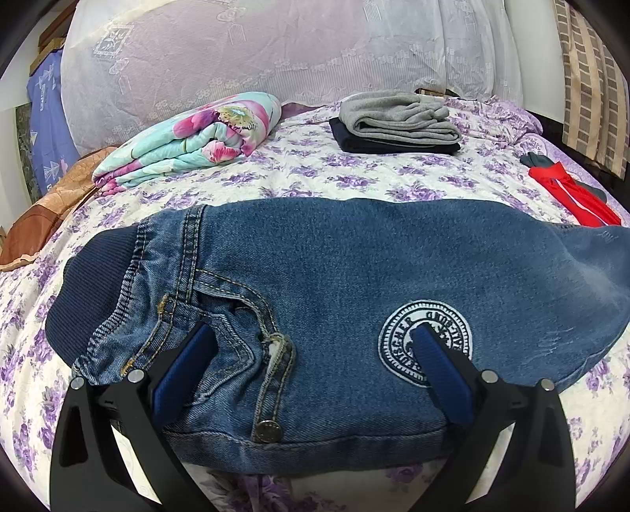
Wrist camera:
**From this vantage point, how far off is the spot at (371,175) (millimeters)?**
320

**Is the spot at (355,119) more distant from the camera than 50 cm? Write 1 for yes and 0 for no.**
0

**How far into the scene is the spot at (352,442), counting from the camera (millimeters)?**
76

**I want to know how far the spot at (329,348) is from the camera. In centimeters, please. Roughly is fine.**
10

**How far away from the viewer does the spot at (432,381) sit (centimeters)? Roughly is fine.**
8

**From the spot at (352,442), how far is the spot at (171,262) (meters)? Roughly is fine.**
0.12

